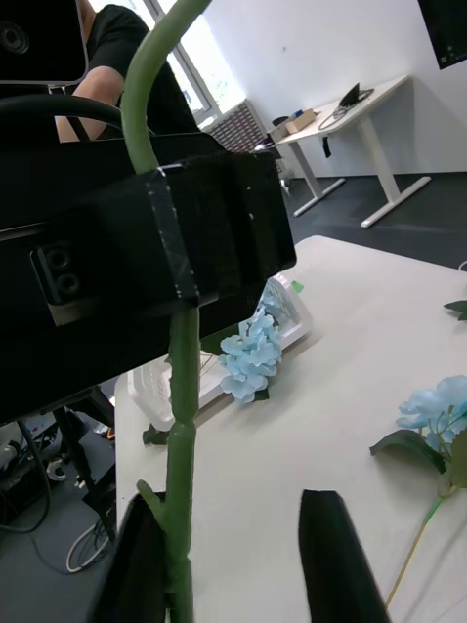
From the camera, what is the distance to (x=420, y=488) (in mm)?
419

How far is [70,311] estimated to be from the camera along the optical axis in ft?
0.30

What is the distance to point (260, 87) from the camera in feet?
12.49

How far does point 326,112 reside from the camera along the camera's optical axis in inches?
112.10

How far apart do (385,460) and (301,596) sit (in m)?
0.18

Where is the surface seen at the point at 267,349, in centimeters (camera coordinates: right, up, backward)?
(5.7, -6.4, -65.5)

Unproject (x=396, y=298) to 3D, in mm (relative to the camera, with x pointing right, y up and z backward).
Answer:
(295, 24, -698)

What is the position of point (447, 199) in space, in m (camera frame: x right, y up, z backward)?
(1.314, 0.686, -2.353)

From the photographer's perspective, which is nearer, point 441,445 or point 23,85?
point 23,85

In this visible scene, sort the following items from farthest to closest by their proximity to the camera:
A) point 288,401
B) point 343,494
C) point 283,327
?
point 283,327
point 288,401
point 343,494

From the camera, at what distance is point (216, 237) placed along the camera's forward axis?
2.98 inches

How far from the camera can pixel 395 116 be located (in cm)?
263.1

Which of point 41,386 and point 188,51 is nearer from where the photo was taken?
point 41,386

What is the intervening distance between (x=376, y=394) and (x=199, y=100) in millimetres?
4379

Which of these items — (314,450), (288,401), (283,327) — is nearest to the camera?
(314,450)

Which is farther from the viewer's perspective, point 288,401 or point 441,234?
point 441,234

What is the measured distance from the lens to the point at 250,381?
0.64 meters

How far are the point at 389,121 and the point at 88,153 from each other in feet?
10.28

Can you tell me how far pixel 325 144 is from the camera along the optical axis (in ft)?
8.00

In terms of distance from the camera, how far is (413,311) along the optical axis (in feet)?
2.12

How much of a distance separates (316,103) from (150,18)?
6.258ft

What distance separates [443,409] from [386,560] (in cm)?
16.2

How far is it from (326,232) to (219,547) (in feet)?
9.03
